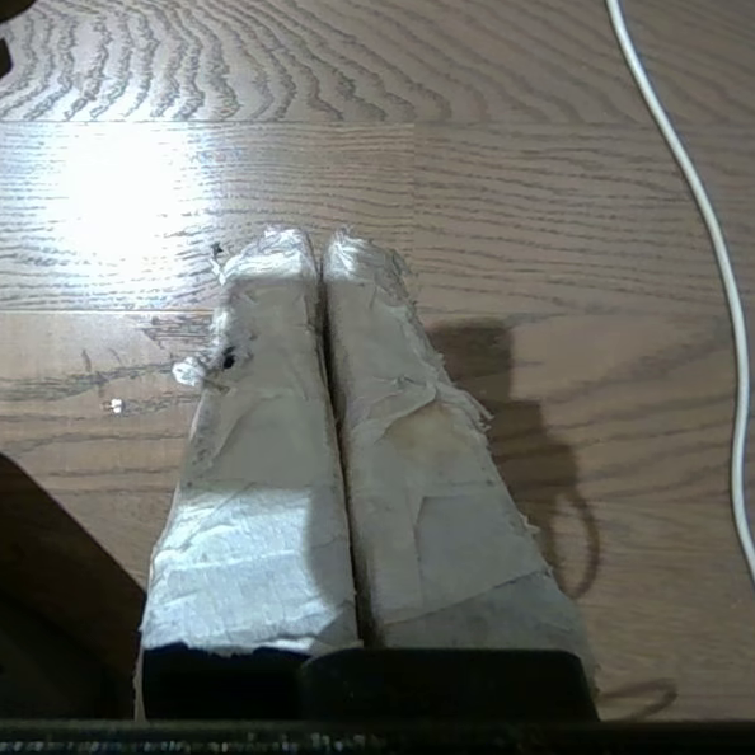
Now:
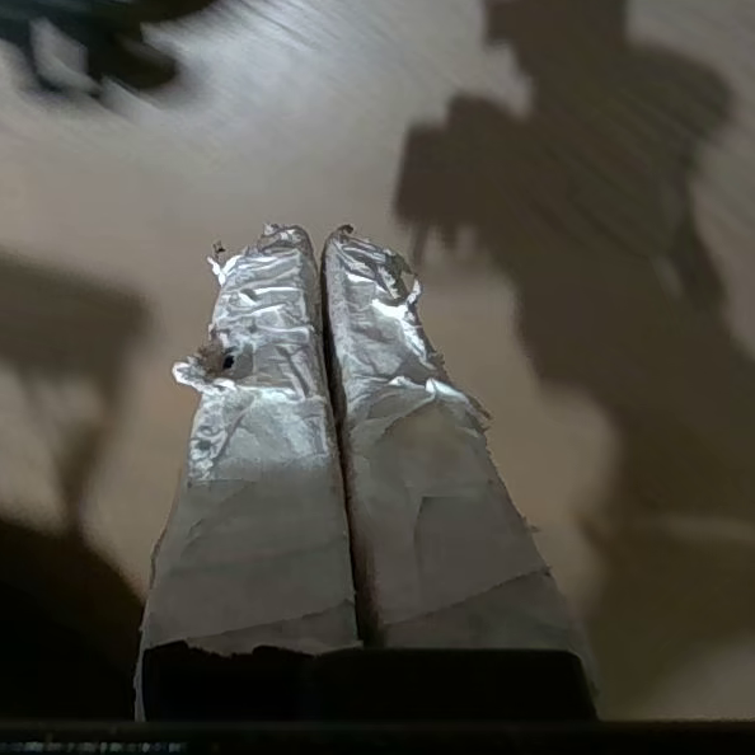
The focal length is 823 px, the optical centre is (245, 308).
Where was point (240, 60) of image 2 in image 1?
[62, 46]
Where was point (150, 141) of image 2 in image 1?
out of view
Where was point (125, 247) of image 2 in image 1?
out of view
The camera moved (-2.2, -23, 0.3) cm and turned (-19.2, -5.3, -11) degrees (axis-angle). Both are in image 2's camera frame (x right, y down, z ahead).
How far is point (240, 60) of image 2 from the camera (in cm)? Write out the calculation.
In image 1: (62, 46)
Lens distortion: small
With the camera's turn undone = (62, 46) rotated by (19.2, 5.3, 11) degrees = (205, -331)
Disparity in y = -331 − 60 = -391 px
Pixels from centre = -331 − 308 = -639 px
Depth = (focal length × move down − pixels from centre × move ahead) ÷ disparity = (823 × (-23) − (-639) × 0.3) ÷ (-391) = (-18929 − (-191.7)) ÷ (-391) = -18737.3 ÷ (-391) = 47.9 cm
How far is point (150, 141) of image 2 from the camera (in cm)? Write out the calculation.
In image 1: out of view, so can't triangulate
Depth by eye ≈ 50.2 cm
